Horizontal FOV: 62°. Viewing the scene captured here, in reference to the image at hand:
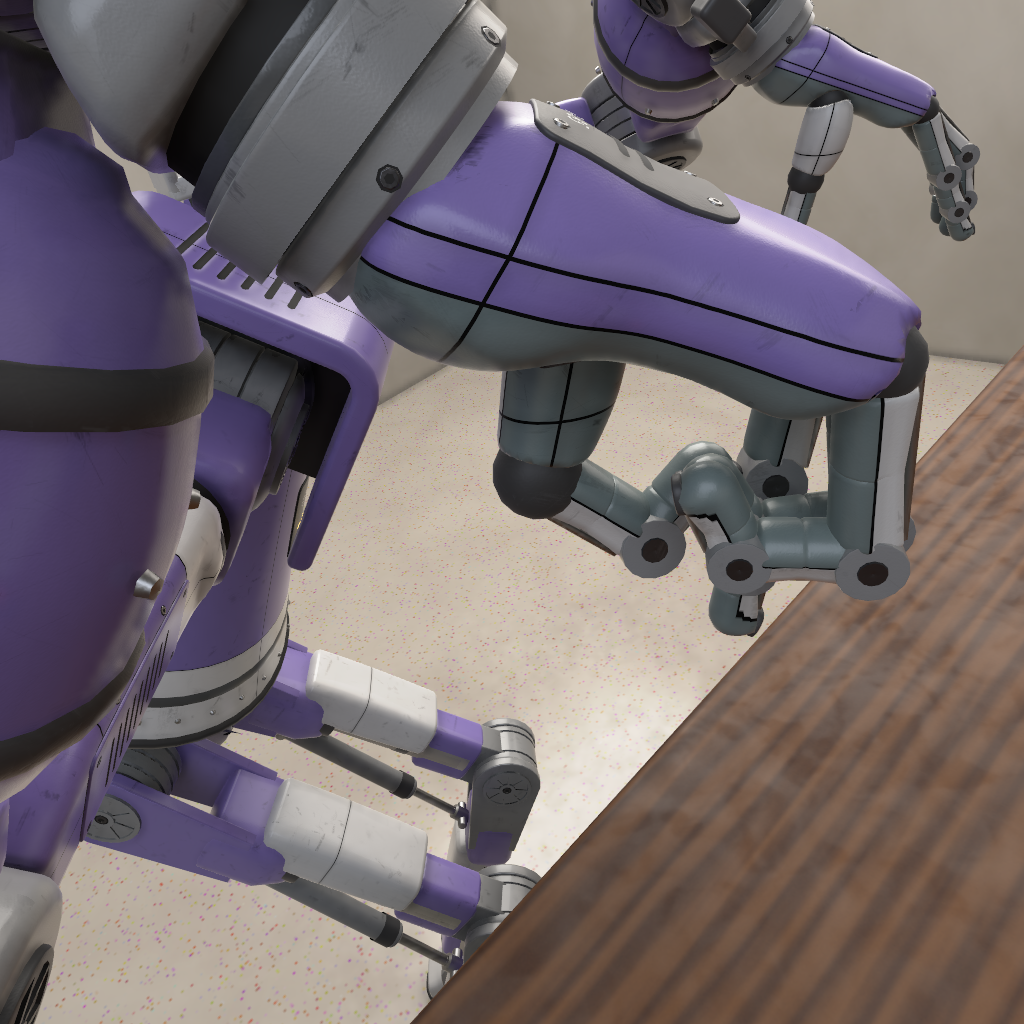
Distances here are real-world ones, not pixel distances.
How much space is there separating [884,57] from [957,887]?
2454mm

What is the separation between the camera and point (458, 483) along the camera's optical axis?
2.604 metres

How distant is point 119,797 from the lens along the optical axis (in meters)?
0.743

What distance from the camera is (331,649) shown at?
205.7 centimetres

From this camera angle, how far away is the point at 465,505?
248.7cm

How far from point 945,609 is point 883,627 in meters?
0.052

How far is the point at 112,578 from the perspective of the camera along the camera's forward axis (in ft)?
0.485

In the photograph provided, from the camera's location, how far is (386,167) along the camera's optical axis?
0.131 metres

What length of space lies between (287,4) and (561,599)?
1.936 meters

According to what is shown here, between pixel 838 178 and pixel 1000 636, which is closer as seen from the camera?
pixel 1000 636

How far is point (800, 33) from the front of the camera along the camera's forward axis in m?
0.503

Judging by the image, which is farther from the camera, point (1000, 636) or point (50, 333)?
point (1000, 636)

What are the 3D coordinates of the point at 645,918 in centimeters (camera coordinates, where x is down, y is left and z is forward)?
(24.4, -8.0, 51.3)

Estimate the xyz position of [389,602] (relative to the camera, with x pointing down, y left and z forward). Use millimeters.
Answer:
(229, 310, 2167)

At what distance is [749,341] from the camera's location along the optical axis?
0.149m

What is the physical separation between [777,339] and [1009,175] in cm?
261.0

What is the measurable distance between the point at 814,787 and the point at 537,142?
52.5 cm

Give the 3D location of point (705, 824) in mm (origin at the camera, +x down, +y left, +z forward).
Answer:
(204, -126, 558)

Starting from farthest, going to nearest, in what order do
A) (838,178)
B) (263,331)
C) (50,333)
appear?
1. (838,178)
2. (263,331)
3. (50,333)

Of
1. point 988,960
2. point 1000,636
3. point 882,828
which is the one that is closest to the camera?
point 988,960

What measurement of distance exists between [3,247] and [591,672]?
68.83 inches

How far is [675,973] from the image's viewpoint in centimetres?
48.3

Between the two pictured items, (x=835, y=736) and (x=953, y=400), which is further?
(x=953, y=400)
